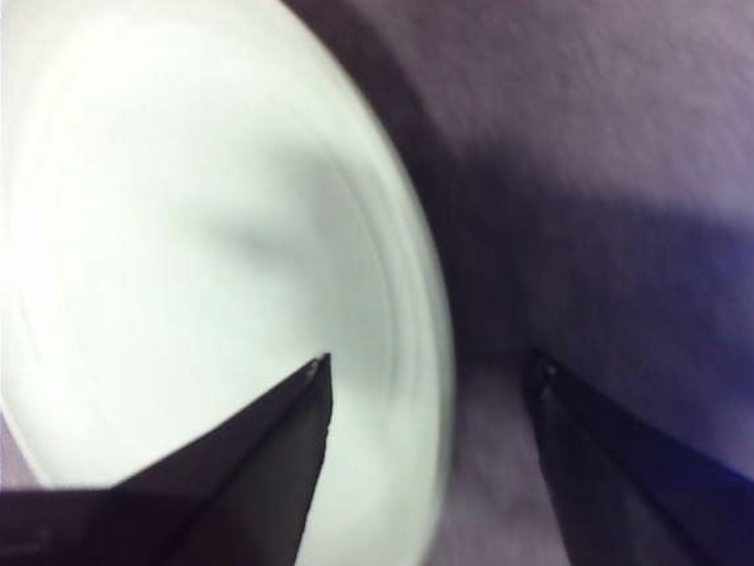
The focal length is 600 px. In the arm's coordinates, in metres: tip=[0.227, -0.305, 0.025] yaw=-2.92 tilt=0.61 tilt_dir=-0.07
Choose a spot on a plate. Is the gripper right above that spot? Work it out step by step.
Plate: pixel (199, 237)
Going straight down, the gripper lands at: (445, 362)
Error right in the image ≈ -0.082 m
Error up in the image ≈ 0.023 m
Image right, in the arm's axes = (cos(yaw), sin(yaw)) = (cos(-2.92), sin(-2.92)) = (-0.976, -0.220)
Image up, in the arm's axes = (-sin(yaw), cos(yaw)) = (0.220, -0.976)
Move = error right × image right + error up × image up = -0.082 × (-0.976, -0.220) + 0.023 × (0.220, -0.976) = (0.085, -0.004) m
New position = tip + move = (0.227, -0.305) + (0.085, -0.004) = (0.312, -0.309) m
Distance to move = √(0.085² + (-0.004)²) = 0.085 m
Lined up (within 0.02 m)? 0.085 ≥ 0.02, so no
